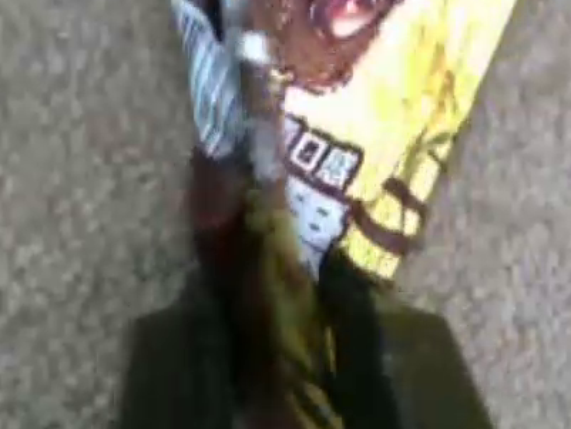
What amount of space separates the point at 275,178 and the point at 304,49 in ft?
0.060

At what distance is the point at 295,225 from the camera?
0.120 meters

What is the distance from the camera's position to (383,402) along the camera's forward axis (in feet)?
0.316

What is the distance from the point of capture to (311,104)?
123 millimetres

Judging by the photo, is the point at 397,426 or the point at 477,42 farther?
the point at 477,42

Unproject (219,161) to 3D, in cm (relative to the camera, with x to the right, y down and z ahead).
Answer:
(-1.1, -0.6, 11.5)

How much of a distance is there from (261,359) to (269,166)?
0.024 meters

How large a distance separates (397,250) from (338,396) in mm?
28

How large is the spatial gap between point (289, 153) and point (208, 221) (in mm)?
17

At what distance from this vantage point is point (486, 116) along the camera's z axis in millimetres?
155

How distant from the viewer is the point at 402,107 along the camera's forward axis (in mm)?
128

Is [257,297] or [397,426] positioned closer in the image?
[397,426]

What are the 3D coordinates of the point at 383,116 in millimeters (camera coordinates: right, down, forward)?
(17, -13, 127)

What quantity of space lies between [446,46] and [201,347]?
64mm

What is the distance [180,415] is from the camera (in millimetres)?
89

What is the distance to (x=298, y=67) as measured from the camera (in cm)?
12.2

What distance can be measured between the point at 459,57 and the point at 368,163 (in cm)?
2.4

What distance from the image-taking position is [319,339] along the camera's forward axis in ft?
0.388

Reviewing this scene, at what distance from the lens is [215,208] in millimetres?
115

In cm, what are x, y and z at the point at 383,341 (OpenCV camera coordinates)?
(1.4, 1.4, 10.2)
